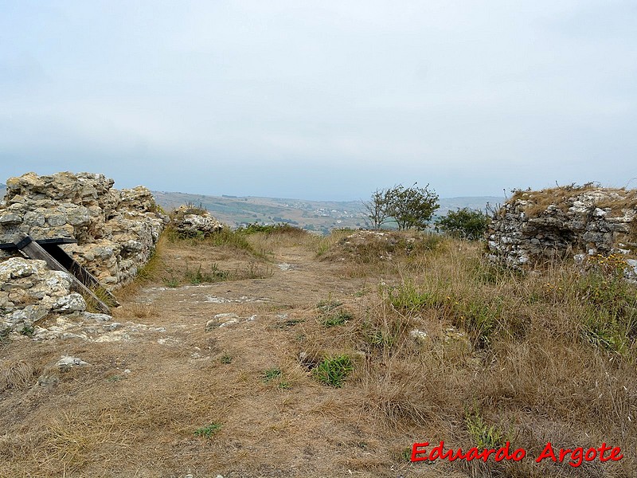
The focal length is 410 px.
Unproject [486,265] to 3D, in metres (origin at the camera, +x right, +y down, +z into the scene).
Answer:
(3.21, 0.51, 7.83)

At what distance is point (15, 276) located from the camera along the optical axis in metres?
5.18

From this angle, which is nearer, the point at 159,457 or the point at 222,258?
the point at 159,457

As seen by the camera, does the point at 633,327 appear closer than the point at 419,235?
Yes

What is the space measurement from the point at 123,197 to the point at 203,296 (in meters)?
7.10

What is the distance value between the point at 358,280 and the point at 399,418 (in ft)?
22.6

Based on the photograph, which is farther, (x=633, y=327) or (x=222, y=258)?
(x=222, y=258)

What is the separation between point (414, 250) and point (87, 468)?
37.5ft

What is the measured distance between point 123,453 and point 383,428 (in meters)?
1.73

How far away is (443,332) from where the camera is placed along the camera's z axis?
414 cm

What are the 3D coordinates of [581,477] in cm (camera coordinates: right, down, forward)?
(155, 140, 242)

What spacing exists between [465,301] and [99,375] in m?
3.76

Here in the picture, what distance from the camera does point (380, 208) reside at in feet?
68.0

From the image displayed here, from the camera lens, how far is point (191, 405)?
3117 millimetres

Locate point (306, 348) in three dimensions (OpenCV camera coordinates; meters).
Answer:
(-0.12, 1.09, 4.11)

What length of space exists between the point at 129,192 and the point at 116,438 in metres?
12.1

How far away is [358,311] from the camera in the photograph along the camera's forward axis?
4.79 meters

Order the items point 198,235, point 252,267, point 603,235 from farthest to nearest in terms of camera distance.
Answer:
point 198,235 > point 252,267 > point 603,235

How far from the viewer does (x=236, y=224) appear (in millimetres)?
26141

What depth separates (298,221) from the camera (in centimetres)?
5388

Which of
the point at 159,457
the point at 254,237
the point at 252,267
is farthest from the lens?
the point at 254,237

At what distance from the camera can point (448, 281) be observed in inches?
199

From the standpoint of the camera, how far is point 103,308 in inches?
228
